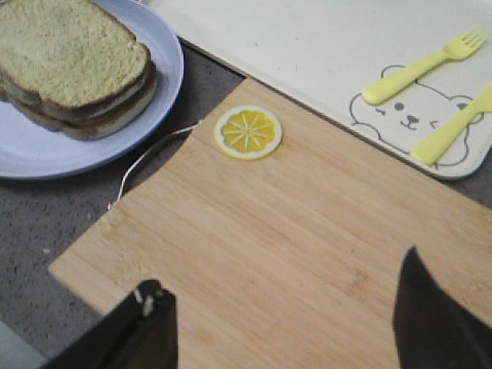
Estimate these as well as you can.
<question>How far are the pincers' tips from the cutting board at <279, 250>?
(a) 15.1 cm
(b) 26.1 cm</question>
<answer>(b) 26.1 cm</answer>
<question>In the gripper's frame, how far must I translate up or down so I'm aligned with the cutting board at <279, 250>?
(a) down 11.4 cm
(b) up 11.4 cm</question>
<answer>(a) down 11.4 cm</answer>
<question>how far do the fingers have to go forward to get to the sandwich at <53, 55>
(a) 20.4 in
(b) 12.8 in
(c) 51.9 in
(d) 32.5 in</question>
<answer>(b) 12.8 in</answer>
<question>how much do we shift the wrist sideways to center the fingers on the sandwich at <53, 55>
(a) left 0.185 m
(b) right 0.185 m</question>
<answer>(a) left 0.185 m</answer>
